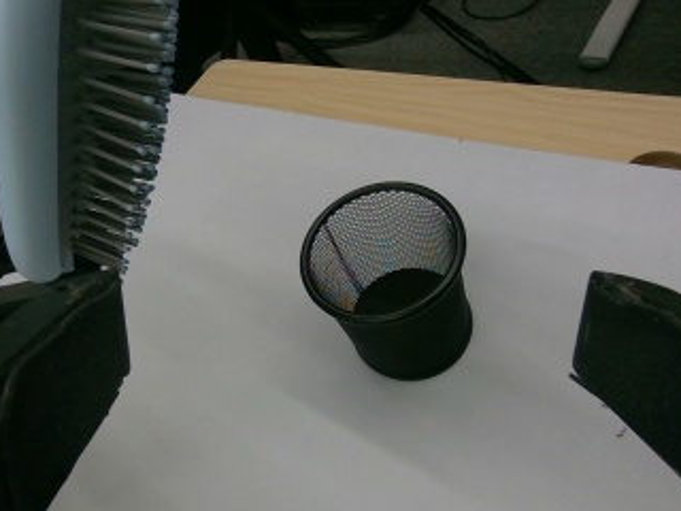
If the brush located at (75, 54) is dragged toward the pen cup located at (381, 258), which side of the brush located at (75, 54) trails, right or left?

left

Is the pen cup located at (381, 258)'s pixel column index in the image higher than the brush located at (75, 54)'s?

yes

Measuring in pixels up from the bottom edge of the photo, is the pen cup located at (381, 258) at a greater height than the brush located at (75, 54)?

no

